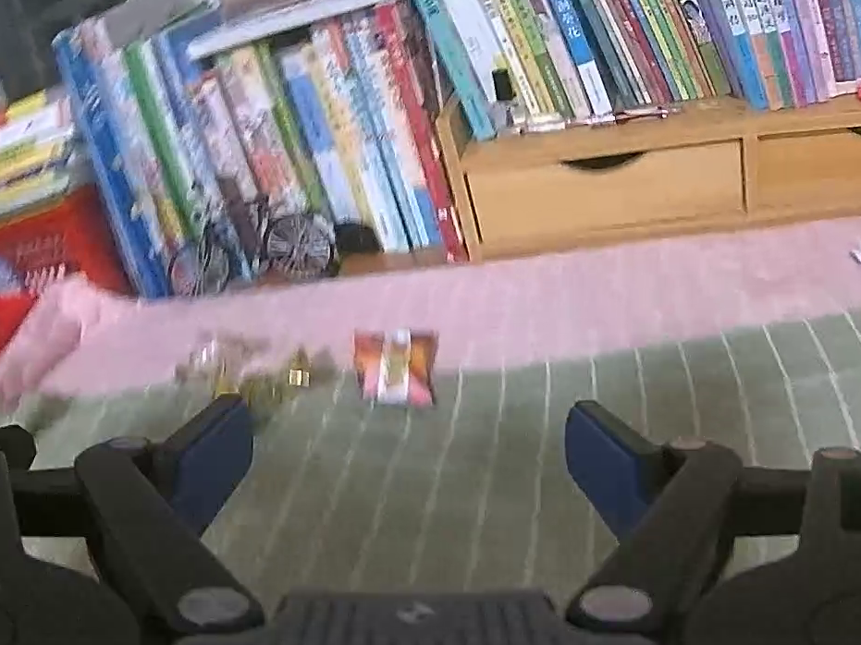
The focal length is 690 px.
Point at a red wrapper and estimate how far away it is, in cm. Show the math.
Location: (395, 365)
Opposite edges: (353, 368), (434, 368)
Size in pixels = 434 - 353 = 81 px
Real size ≈ 5.4 cm
Distance from the camera = focal length · real size / size in pixels = 690 · 5.4 / 81 = 46.0 cm
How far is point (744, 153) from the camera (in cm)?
50.2
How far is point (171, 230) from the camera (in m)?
0.657
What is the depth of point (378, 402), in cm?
44.8
